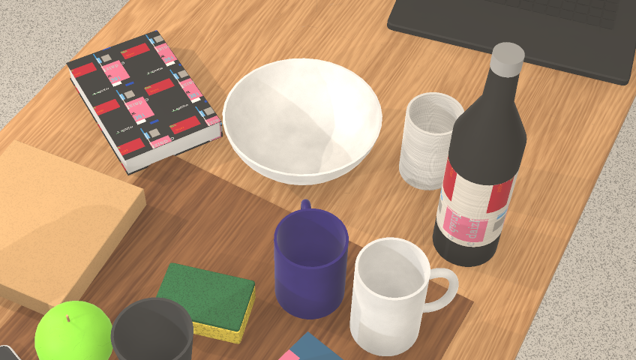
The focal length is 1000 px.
Estimate depth: the box at (58, 225). I need it in m. Roughly is fine. Tell me briefly. -> Looking through the camera, the box at (58, 225) is about 1.1 metres away.
Is the bowl at (302, 120) located more distant from the camera compared to the bottle at (482, 166)? (Y/N) -> Y
depth of the spot at (149, 163)
I need it in m. Roughly is fine. Tell me briefly. -> In camera coordinates, the spot at (149, 163) has a depth of 1.2 metres.
camera to the mug at (310, 248) distance pls
I need it in m. Roughly is fine. Tell me briefly. -> From the lens, the mug at (310, 248) is about 1.1 metres away.
